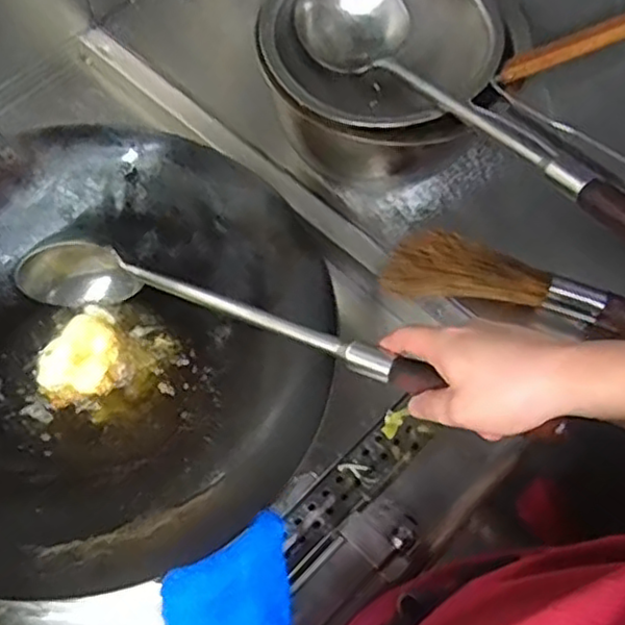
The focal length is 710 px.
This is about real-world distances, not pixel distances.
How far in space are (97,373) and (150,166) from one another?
23.5cm

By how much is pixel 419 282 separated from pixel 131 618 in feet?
1.58

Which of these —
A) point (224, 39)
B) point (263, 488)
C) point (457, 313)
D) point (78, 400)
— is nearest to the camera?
point (263, 488)

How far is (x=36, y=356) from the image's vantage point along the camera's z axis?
2.441ft

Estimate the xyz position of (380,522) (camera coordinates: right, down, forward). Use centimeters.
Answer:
(6.4, 19.7, 65.4)

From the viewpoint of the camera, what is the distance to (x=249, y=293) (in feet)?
2.51

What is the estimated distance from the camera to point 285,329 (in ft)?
1.98

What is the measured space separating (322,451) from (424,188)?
35.4 cm

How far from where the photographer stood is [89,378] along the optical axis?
727mm

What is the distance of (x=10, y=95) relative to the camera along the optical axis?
96.2cm

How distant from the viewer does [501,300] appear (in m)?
0.83

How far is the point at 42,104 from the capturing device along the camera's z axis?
0.98 meters

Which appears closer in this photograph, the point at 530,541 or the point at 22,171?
the point at 22,171

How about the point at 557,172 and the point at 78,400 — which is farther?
the point at 78,400

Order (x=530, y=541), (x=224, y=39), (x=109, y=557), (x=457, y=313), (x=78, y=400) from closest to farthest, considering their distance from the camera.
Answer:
(x=109, y=557) < (x=78, y=400) < (x=457, y=313) < (x=224, y=39) < (x=530, y=541)

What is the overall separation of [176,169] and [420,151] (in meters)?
0.27

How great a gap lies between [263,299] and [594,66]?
496mm

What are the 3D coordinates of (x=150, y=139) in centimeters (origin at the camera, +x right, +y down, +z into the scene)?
(-17.6, -18.6, 77.3)

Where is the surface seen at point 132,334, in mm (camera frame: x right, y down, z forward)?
(-200, 25, 772)

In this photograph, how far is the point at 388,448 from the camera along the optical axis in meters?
0.80

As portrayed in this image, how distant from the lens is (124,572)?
0.53m

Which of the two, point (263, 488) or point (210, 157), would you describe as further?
point (210, 157)

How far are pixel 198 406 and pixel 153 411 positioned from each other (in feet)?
0.16
